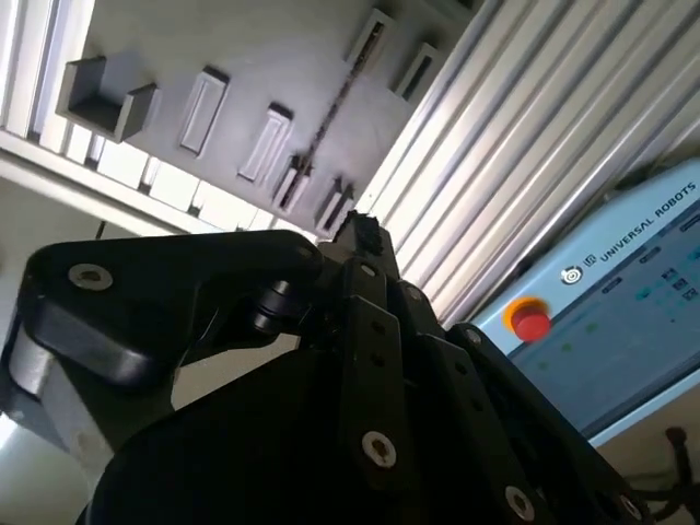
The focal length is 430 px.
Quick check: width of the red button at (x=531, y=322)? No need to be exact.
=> 0.03 metres.
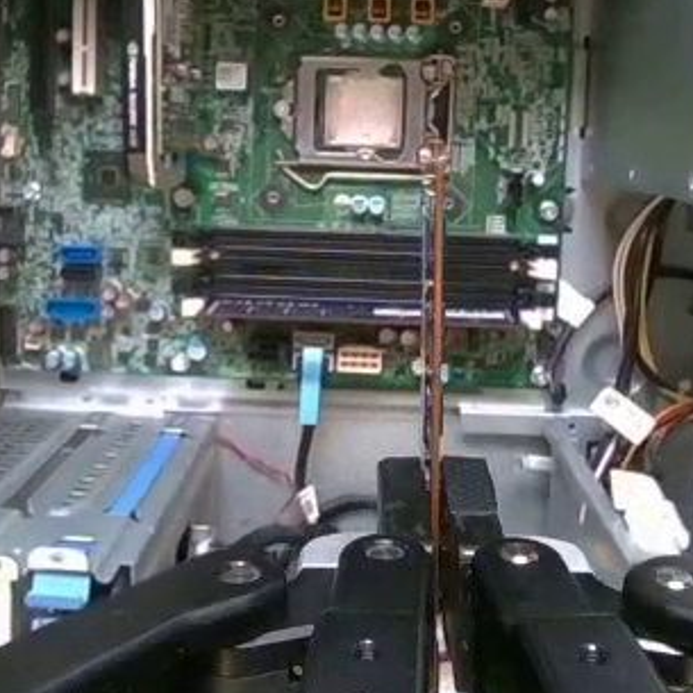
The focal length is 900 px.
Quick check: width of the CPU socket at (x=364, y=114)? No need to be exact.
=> 0.05 metres.
